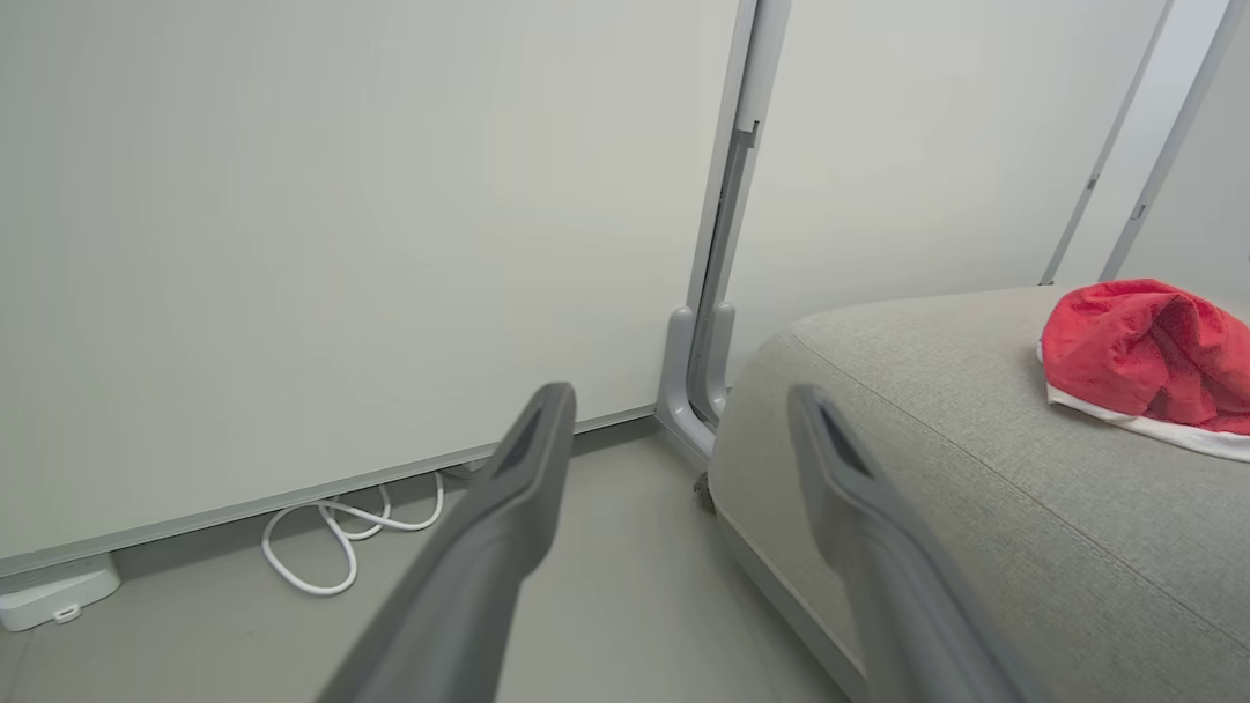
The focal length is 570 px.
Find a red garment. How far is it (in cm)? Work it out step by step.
Pixel: (1149, 352)
Edge pixels: (1158, 419), (1183, 292)
Span in the image = sqrt((1183 - 1158)**2 + (419 - 292)**2) = 129 px
True span ~ 9.8 cm
Distance = focal length * true span / span in the image = 570 * 9.8 / 129 = 43.3 cm
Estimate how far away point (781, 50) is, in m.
0.700
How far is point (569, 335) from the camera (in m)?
0.725
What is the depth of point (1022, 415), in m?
0.430
